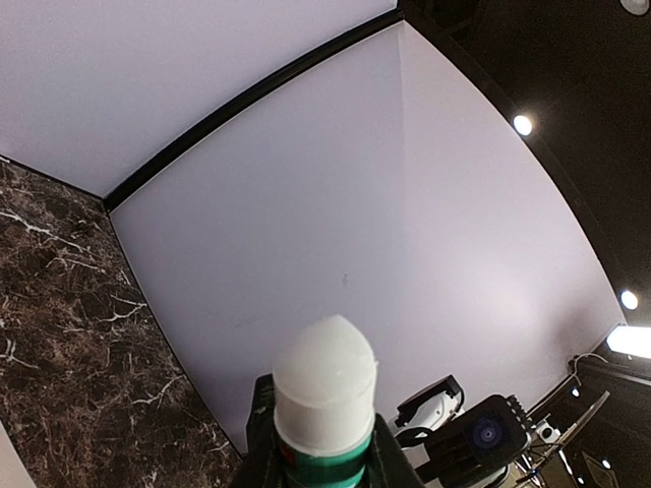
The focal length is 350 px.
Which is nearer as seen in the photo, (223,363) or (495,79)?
(223,363)

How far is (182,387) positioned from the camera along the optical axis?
0.622 m

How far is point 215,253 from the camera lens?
777 mm

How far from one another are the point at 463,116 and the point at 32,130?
936 mm

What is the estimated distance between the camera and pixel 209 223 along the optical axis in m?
0.791

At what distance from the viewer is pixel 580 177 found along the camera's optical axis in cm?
194.0

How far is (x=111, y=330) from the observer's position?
53.0 cm

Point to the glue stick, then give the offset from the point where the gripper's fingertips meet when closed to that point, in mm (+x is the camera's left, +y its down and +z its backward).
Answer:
(323, 407), offset (1, -25, 33)

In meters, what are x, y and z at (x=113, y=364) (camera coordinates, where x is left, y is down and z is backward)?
(0.333, 0.194, -0.481)

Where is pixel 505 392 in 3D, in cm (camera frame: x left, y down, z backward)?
(-41.5, 32.6, -64.7)

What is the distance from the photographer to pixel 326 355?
6.4 centimetres

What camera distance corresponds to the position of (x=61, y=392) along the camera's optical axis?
1.129 ft

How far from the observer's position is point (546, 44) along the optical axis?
5.505ft

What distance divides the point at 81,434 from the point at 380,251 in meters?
0.635

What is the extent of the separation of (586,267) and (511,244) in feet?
0.722

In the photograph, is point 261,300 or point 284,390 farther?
point 261,300

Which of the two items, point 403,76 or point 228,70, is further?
point 403,76

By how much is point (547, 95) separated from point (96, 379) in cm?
273.0
